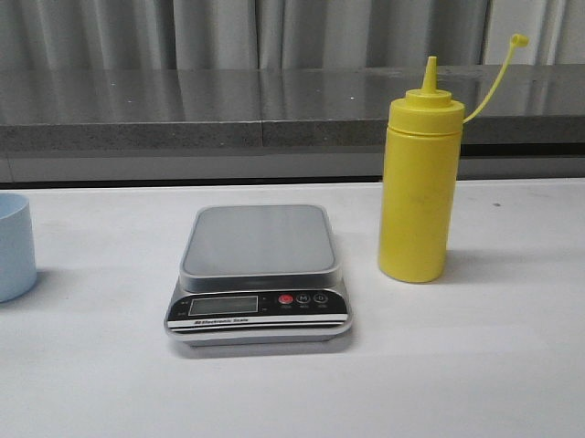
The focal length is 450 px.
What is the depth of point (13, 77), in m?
1.234
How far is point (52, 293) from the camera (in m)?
0.411
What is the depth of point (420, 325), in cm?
36.7
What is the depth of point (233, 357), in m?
0.336
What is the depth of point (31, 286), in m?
0.416
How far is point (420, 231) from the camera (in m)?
0.402
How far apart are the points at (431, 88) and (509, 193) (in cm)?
29.9
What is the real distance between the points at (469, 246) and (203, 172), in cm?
38.6
